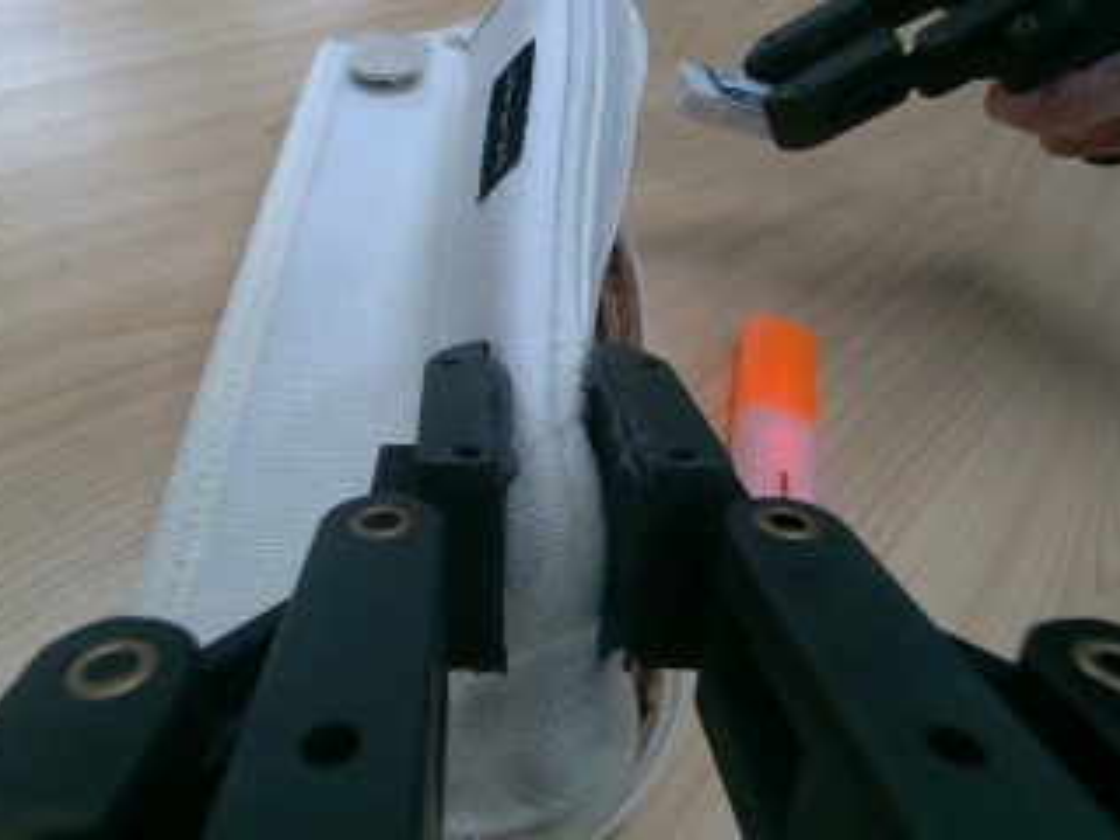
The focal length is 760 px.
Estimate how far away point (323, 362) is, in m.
0.20
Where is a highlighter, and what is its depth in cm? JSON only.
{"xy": [775, 404], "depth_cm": 22.6}
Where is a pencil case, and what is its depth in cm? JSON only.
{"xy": [435, 243], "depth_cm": 21.6}
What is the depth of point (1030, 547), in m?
0.24
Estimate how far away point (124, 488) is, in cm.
17.6
